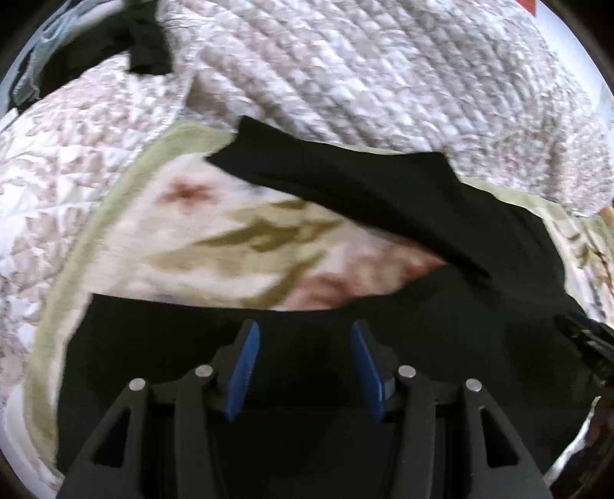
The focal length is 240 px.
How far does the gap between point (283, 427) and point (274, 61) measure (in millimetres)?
431

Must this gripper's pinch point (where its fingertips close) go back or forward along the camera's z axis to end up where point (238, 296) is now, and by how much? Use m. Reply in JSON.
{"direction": "forward", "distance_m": 0.025}

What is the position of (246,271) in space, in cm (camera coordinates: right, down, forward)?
(-4.2, 0.5, 17.0)

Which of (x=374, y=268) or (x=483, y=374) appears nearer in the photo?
(x=483, y=374)

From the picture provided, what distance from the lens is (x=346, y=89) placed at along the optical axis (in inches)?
11.65

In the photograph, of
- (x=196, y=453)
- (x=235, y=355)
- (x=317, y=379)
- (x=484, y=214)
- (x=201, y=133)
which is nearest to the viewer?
(x=196, y=453)

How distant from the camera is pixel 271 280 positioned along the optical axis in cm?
17.2

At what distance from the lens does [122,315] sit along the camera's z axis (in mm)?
108

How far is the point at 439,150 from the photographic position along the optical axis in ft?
1.14

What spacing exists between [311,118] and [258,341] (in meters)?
0.35

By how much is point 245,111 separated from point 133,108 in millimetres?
183

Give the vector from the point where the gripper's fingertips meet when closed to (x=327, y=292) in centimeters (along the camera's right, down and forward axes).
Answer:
(1.8, -1.4, 4.2)

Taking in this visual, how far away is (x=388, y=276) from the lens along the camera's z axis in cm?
17.9

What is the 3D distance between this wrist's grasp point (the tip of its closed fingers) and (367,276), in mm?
76

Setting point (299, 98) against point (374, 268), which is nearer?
point (374, 268)

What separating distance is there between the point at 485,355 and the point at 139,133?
445mm

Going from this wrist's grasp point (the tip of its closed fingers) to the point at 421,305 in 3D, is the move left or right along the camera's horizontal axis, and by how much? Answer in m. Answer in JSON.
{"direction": "right", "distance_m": 0.081}

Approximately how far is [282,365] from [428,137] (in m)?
0.42

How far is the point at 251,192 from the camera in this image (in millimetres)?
228

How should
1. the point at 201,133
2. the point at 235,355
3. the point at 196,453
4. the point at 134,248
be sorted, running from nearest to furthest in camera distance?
1. the point at 196,453
2. the point at 235,355
3. the point at 134,248
4. the point at 201,133

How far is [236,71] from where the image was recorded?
0.27 m

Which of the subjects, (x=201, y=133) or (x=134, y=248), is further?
(x=201, y=133)

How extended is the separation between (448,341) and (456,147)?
38.9 centimetres

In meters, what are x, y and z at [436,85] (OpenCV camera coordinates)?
(0.234, -0.314, 0.276)

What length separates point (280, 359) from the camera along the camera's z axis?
4.51 inches

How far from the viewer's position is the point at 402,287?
0.17 m

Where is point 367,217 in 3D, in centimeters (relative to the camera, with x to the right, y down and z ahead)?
(5.9, -4.3, 21.3)
